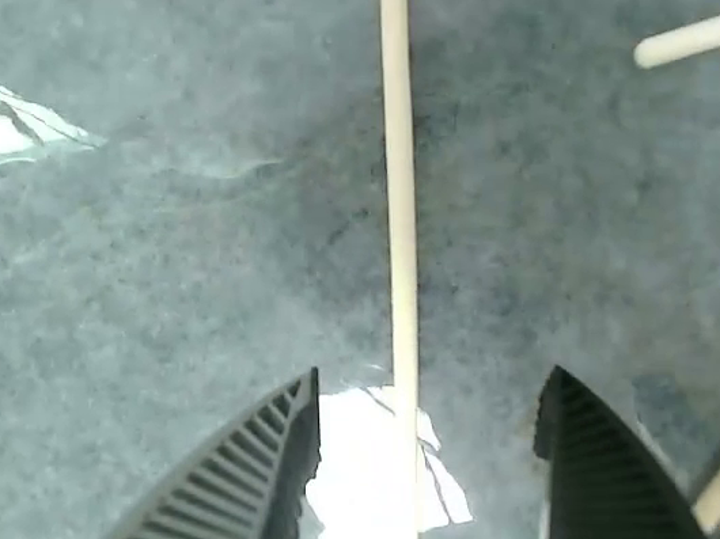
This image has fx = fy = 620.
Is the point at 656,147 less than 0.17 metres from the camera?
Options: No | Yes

Yes

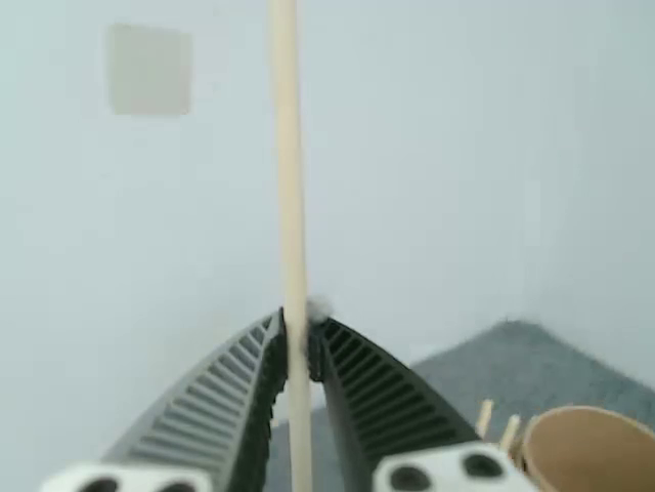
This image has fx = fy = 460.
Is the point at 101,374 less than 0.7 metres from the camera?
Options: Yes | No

Yes

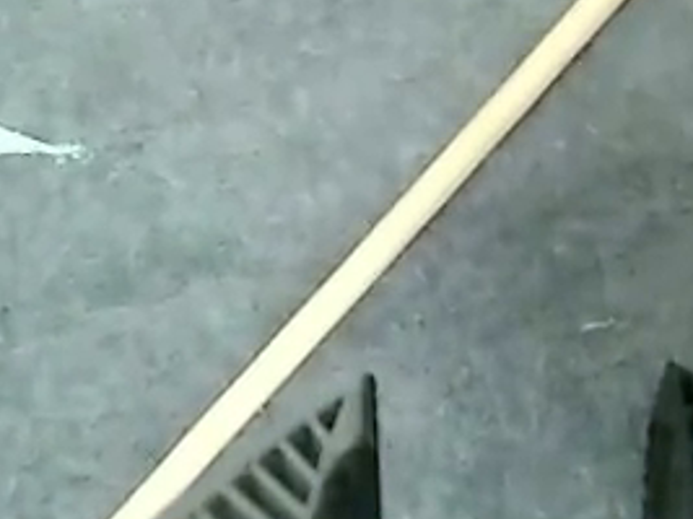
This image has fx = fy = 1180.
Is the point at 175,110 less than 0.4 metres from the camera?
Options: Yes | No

Yes

